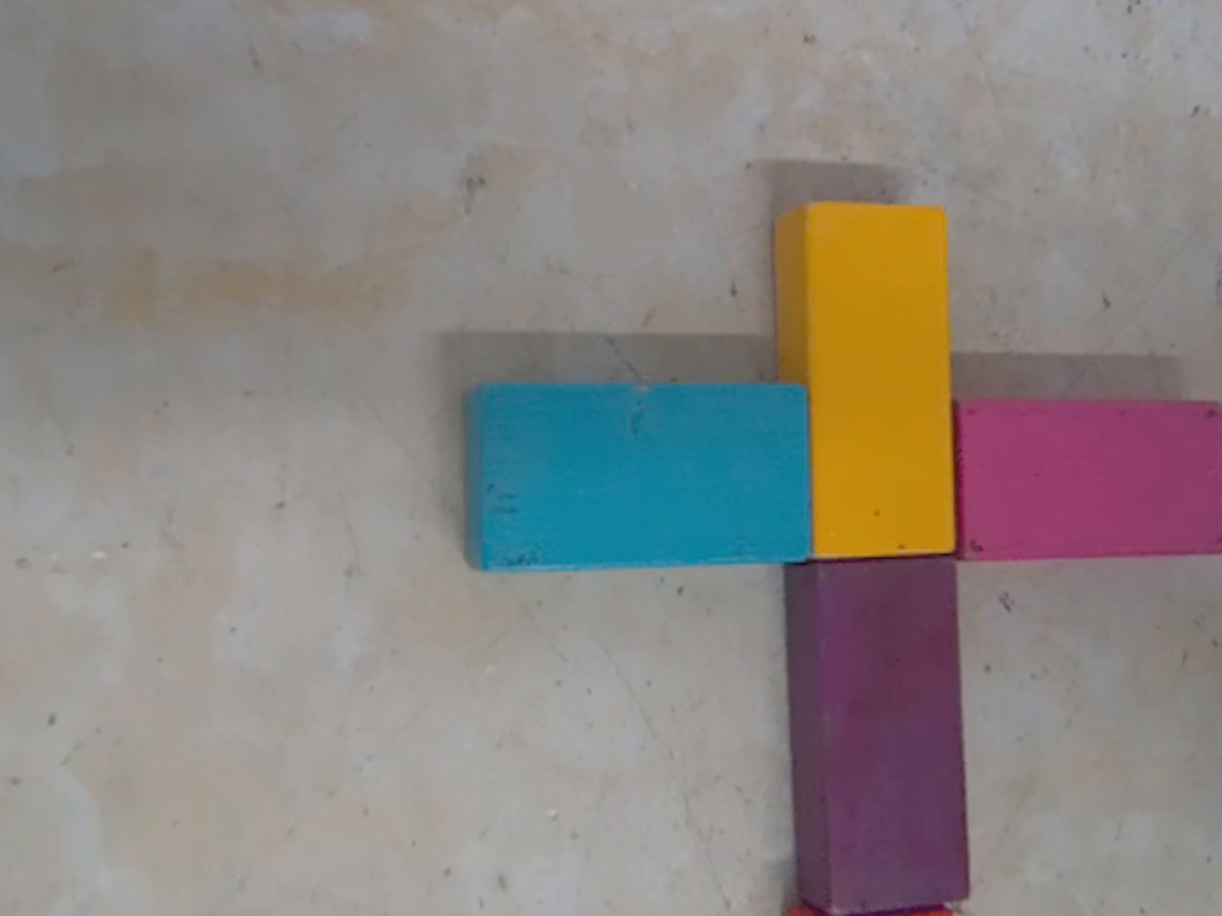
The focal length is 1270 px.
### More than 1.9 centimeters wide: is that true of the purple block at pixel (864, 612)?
Yes.

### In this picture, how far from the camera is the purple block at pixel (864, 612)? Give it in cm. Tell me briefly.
Approximately 22.6 centimeters.

